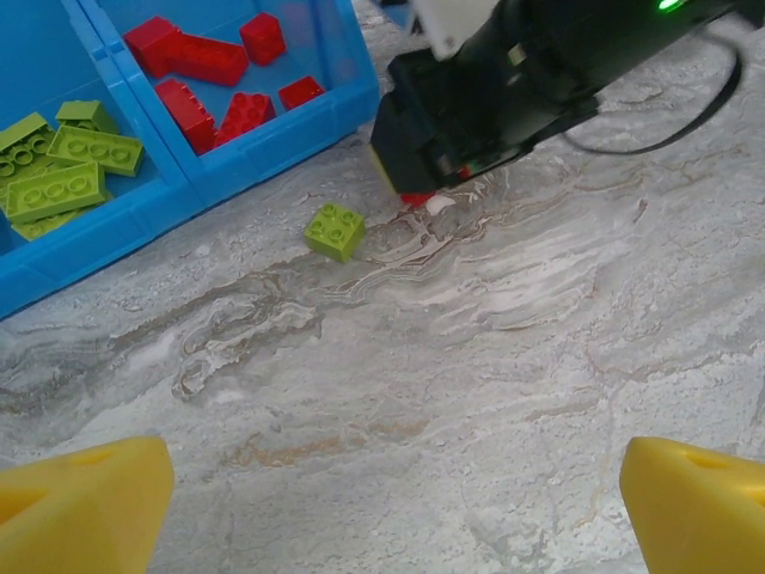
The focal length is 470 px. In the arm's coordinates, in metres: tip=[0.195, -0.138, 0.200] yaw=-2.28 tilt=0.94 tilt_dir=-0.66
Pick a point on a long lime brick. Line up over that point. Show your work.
Long lime brick: pixel (73, 188)
Spot straight below the gripper: (416, 512)
Gap right in the image ≈ -0.241 m
Gap up in the image ≈ 0.209 m
Image right, in the arm's axes = (cos(yaw), sin(yaw)) = (cos(-2.28), sin(-2.28)) = (-0.651, -0.759)
Image up, in the arm's axes = (-sin(yaw), cos(yaw)) = (0.759, -0.651)
Move = gap right · image right + gap up · image up = -0.241 · (-0.651, -0.759) + 0.209 · (0.759, -0.651) = (0.316, 0.047) m
Target = tip + move = (0.195, -0.138) + (0.316, 0.047) = (0.511, -0.091) m
Distance to move = √(0.316² + 0.047²) = 0.319 m
Lined up to begin with (within 0.02 m)? 0.319 ≥ 0.02, so no
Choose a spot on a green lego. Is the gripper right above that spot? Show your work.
Green lego: pixel (336, 232)
Spot straight below the gripper: (416, 512)
Gap right in the image ≈ -0.050 m
Gap up in the image ≈ 0.175 m
Image right, in the arm's axes = (cos(yaw), sin(yaw)) = (cos(-2.28), sin(-2.28)) = (-0.651, -0.759)
Image up, in the arm's axes = (-sin(yaw), cos(yaw)) = (0.759, -0.651)
Move = gap right · image right + gap up · image up = -0.050 · (-0.651, -0.759) + 0.175 · (0.759, -0.651) = (0.165, -0.076) m
Target = tip + move = (0.195, -0.138) + (0.165, -0.076) = (0.360, -0.214) m
Distance to move = √(0.165² + (-0.076)²) = 0.182 m
Lined up (within 0.02 m)? 0.182 ≥ 0.02, so no
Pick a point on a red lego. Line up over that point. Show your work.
Red lego: pixel (261, 35)
Spot straight below the gripper: (416, 512)
Gap right in the image ≈ -0.128 m
Gap up in the image ≈ 0.381 m
Image right, in the arm's axes = (cos(yaw), sin(yaw)) = (cos(-2.28), sin(-2.28)) = (-0.651, -0.759)
Image up, in the arm's axes = (-sin(yaw), cos(yaw)) = (0.759, -0.651)
Move = gap right · image right + gap up · image up = -0.128 · (-0.651, -0.759) + 0.381 · (0.759, -0.651) = (0.373, -0.151) m
Target = tip + move = (0.195, -0.138) + (0.373, -0.151) = (0.568, -0.289) m
Distance to move = √(0.373² + (-0.151)²) = 0.402 m
Lined up to begin with (within 0.02 m)? 0.402 ≥ 0.02, so no
